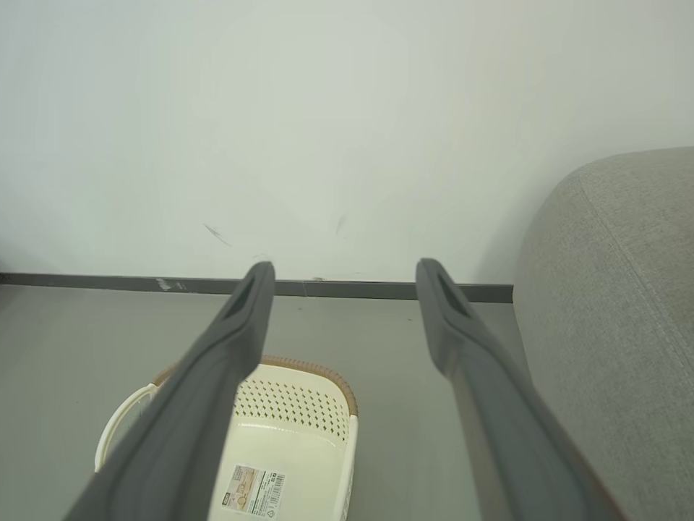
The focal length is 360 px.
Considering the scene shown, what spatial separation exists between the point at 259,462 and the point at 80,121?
1.973 feet

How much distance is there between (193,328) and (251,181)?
1.125 ft

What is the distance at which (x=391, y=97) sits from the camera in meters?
0.46

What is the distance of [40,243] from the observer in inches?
31.60

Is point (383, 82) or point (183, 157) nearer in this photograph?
point (383, 82)

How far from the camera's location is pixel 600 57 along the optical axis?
0.39 meters

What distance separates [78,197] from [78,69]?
0.27 meters

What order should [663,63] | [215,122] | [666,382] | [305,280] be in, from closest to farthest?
[666,382] → [663,63] → [215,122] → [305,280]

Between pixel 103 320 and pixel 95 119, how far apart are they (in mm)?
455

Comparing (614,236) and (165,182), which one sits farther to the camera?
(165,182)

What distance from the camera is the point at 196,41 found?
1.468 feet

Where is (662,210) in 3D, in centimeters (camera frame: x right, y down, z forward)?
(26.0, -4.1, 30.7)

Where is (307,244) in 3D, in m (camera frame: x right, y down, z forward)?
(-0.071, -0.029, 0.657)

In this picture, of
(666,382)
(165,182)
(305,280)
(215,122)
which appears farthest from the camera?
(305,280)

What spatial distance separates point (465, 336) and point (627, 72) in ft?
1.53

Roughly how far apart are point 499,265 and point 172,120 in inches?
22.24

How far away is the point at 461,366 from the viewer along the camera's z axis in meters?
0.08

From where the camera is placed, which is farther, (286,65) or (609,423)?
(286,65)

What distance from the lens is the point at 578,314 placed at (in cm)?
32.9

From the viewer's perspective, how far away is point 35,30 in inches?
18.31

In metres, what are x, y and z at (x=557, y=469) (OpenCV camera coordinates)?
(0.034, 0.034, 0.059)

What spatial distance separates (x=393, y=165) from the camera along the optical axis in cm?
52.2

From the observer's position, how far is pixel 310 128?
504 millimetres
